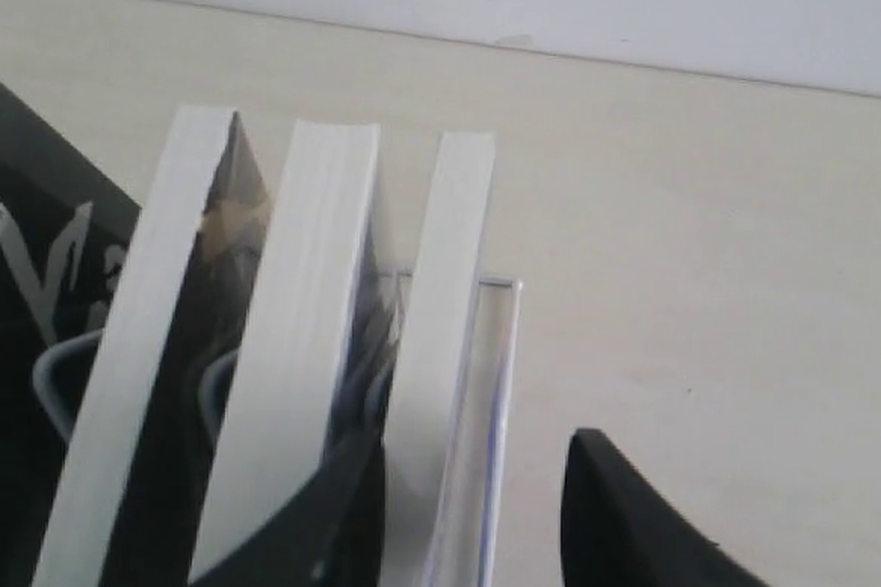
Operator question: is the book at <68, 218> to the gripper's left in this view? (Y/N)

Y

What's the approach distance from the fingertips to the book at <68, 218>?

8.0 centimeters more.

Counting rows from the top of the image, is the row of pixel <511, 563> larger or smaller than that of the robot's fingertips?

The row number is larger for pixel <511, 563>.

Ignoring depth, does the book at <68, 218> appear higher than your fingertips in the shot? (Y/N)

Y.

